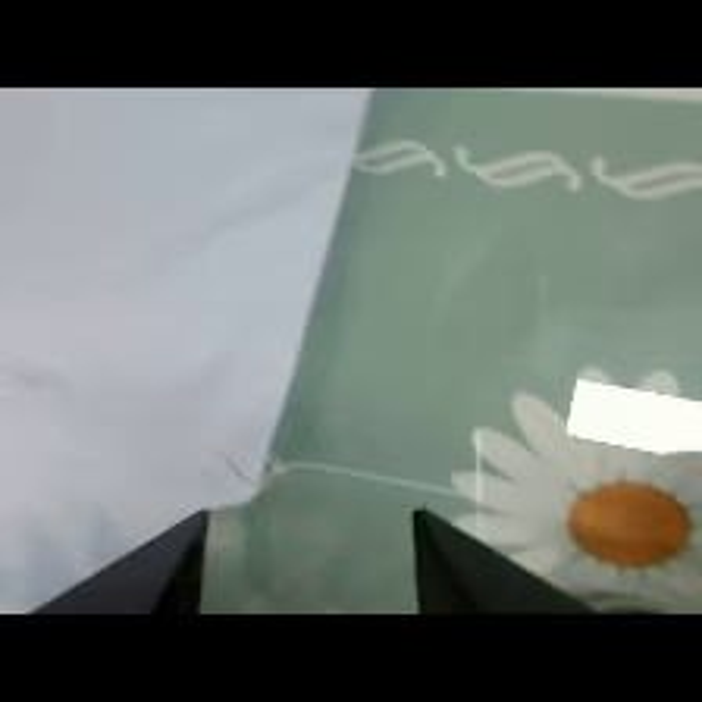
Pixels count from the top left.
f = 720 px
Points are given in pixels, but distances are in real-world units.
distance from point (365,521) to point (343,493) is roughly 0.015 m
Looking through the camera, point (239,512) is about 0.319 m away.
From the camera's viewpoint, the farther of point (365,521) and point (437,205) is point (365,521).
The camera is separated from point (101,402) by 0.310 m.
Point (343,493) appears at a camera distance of 0.289 m.
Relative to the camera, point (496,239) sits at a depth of 0.217 m.
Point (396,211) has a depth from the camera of 0.220 m.
